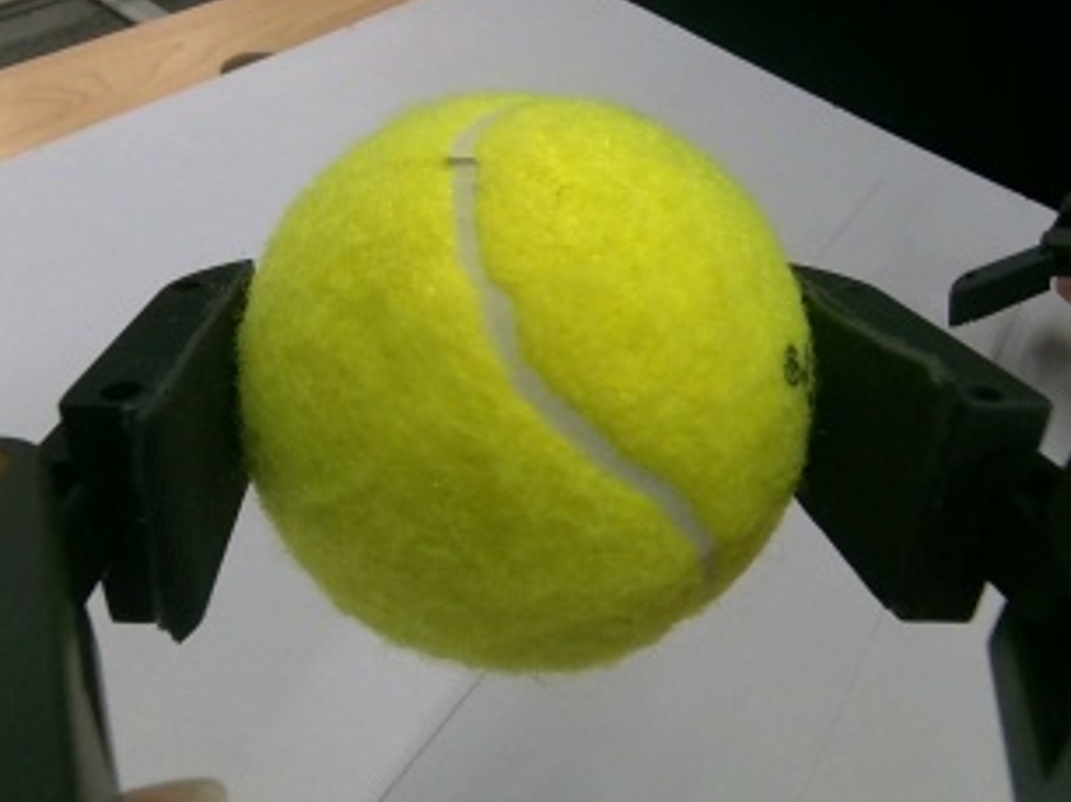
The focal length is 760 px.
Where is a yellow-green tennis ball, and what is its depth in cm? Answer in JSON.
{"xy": [526, 351], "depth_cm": 7.2}
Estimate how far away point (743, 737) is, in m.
0.230
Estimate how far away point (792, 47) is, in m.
0.685
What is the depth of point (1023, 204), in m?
0.456
